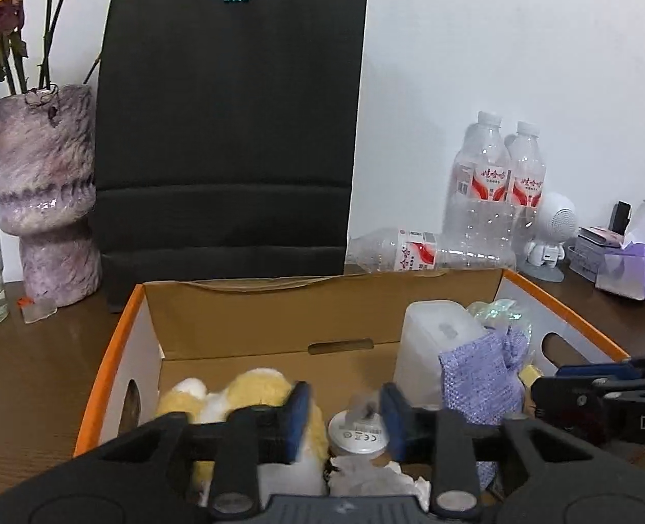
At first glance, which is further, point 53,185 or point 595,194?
point 595,194

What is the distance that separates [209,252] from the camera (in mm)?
368

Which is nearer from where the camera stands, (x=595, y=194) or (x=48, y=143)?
(x=48, y=143)

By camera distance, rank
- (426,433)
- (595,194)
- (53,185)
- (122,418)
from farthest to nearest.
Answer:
(595,194) → (53,185) → (122,418) → (426,433)

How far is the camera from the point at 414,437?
0.298ft

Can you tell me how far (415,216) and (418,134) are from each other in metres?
0.116

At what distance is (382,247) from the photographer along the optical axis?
443 millimetres

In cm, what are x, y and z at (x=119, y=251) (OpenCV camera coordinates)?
(-20.4, -1.4, 34.8)

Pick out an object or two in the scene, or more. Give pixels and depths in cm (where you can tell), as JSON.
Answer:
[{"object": "white round disc", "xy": [357, 433]}, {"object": "orange-rimmed cardboard box", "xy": [113, 359], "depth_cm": 18.4}, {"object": "clear wrapper", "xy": [367, 408]}]

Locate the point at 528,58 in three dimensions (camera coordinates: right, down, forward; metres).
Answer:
(0.299, -0.314, 0.455)

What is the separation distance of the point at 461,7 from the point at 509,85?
133mm

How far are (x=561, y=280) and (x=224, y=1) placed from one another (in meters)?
0.586

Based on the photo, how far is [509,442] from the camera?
0.075 metres

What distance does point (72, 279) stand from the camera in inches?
14.38

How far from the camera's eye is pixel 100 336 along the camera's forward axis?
0.320 m

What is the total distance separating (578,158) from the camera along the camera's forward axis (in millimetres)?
529

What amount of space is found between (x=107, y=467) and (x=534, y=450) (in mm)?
91

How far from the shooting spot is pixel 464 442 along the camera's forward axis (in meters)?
0.077
